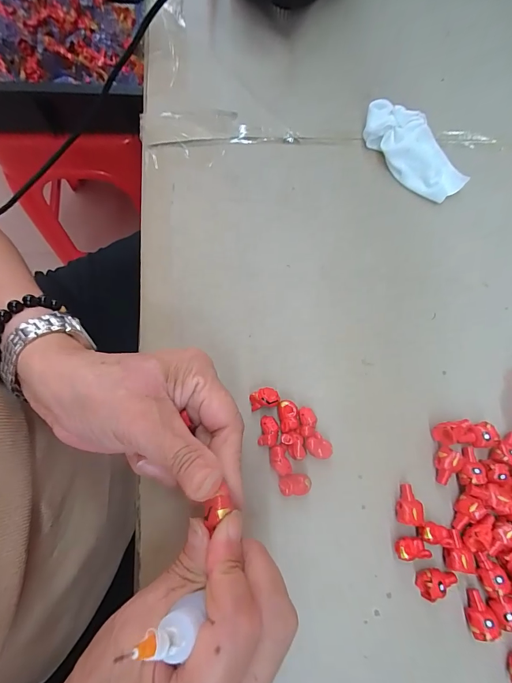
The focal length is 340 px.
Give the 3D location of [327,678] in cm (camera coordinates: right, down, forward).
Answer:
(4.5, 20.9, 20.5)

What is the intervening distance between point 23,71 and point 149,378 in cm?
63.8

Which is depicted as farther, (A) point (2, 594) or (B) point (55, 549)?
(B) point (55, 549)

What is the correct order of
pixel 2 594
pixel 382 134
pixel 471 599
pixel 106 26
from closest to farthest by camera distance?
1. pixel 2 594
2. pixel 471 599
3. pixel 382 134
4. pixel 106 26

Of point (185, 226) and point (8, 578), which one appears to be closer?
point (8, 578)

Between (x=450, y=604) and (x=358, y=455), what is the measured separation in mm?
111

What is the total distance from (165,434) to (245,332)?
111 mm

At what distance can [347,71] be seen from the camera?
1.296 ft

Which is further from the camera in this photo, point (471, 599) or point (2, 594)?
point (471, 599)

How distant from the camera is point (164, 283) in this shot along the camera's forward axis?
0.265m

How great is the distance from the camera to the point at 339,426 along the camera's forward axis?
246 mm

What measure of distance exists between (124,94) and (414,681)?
0.699m

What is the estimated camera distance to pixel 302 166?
28.9 cm

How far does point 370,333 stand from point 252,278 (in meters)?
0.099

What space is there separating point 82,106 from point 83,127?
0.044 metres

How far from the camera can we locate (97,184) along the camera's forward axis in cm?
102.5

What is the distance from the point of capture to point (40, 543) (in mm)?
219

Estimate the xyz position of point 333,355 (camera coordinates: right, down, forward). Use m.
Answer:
(0.058, 0.011, 0.257)

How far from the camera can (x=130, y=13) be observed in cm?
62.3

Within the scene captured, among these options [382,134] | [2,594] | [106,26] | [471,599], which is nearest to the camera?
[2,594]

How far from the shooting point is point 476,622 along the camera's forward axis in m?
0.212

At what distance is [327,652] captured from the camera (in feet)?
0.682

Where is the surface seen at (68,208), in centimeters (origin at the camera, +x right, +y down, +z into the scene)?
(-59.0, -41.6, 109.4)
